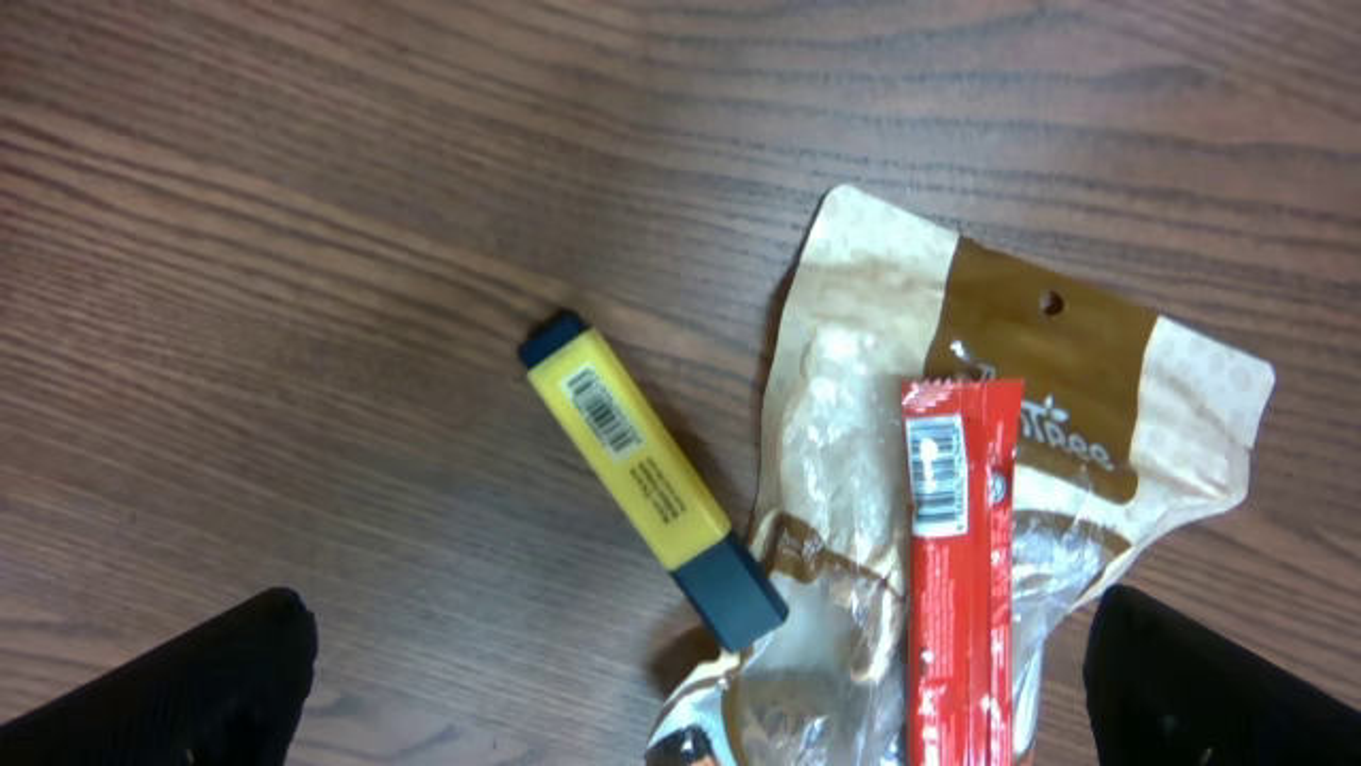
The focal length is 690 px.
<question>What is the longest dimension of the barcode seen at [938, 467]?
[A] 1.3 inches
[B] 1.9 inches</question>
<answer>[A]</answer>
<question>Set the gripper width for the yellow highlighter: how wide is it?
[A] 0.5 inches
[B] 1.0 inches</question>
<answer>[B]</answer>
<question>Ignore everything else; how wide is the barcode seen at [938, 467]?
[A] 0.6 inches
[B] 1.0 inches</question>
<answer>[A]</answer>
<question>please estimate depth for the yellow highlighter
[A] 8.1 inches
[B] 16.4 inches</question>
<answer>[A]</answer>
